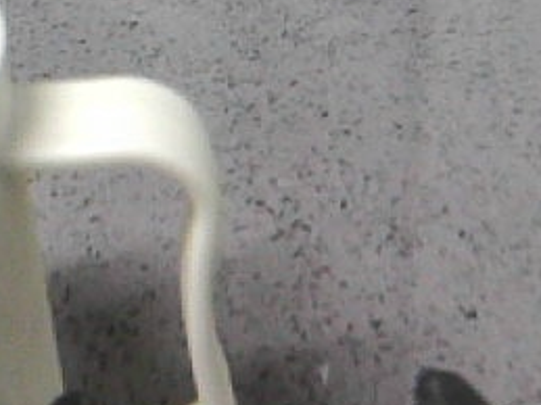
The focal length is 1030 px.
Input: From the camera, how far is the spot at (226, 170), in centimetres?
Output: Approx. 27.0 centimetres
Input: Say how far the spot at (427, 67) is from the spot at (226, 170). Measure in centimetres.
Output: Approx. 7.7 centimetres
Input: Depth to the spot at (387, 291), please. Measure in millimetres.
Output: Approx. 233 millimetres
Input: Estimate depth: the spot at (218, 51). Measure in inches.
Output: Approx. 12.5 inches
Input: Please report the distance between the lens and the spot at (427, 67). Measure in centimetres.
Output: Approx. 30.9 centimetres
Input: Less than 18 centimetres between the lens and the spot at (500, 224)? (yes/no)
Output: No
